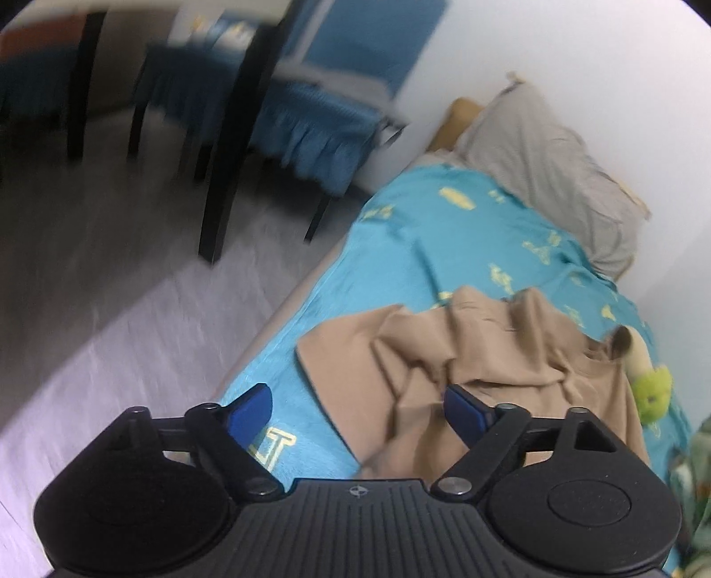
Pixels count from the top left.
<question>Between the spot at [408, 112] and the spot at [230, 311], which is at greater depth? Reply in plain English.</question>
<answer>The spot at [408, 112] lies farther out.</answer>
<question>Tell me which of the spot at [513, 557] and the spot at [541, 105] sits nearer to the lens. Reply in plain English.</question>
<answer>Pretty sure it's the spot at [513, 557].</answer>
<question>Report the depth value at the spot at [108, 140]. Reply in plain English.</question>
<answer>The camera is 86.5 centimetres from the spot at [108, 140].</answer>
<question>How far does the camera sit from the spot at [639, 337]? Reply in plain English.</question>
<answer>About 45.9 centimetres from the camera.</answer>
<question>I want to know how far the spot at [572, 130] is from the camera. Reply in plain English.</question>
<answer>Around 75.2 centimetres.</answer>
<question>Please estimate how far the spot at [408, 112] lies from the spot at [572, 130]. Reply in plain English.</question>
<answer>That's roughly 55.7 centimetres.</answer>
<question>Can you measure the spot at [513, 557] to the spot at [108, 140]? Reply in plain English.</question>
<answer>They're about 145.5 centimetres apart.</answer>
